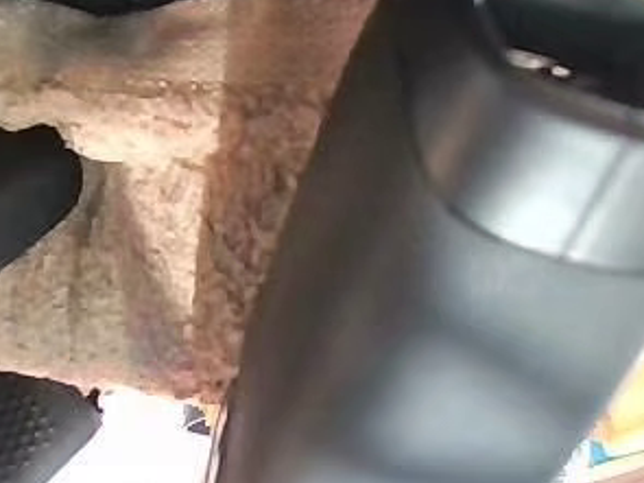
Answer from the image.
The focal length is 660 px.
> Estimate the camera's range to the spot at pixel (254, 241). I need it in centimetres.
Looks like 9.9 cm.
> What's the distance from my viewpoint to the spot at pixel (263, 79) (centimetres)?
Somewhere near 9.4 cm.
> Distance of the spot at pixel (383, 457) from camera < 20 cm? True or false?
true
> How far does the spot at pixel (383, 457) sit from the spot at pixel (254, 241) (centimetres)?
3.5 cm
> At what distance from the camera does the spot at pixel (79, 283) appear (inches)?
Approximately 4.8 in.
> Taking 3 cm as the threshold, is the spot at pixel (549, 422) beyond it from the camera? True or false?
true
